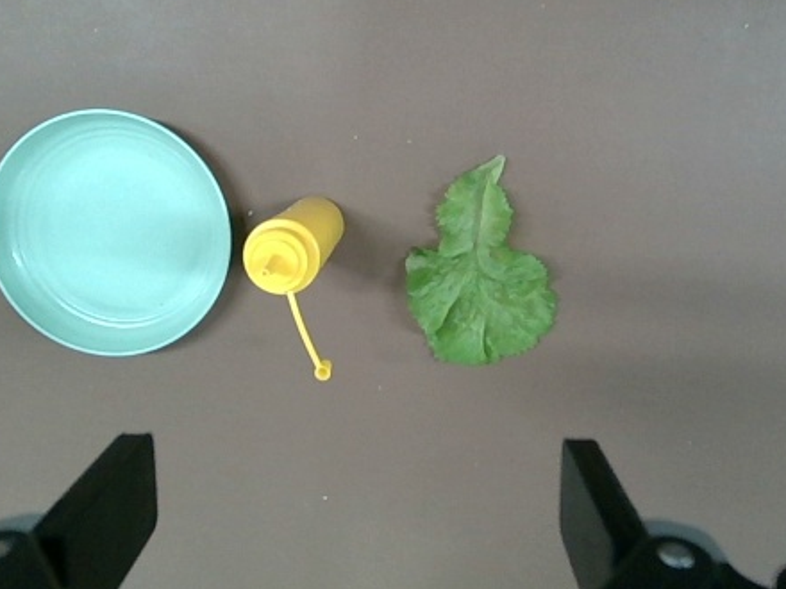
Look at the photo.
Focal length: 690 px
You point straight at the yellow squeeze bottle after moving 5.9 centimetres to the left and 0.4 centimetres up.
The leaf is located 40.2 centimetres from the end effector's fingertips.
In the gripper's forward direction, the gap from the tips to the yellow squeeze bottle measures 25.1 centimetres.
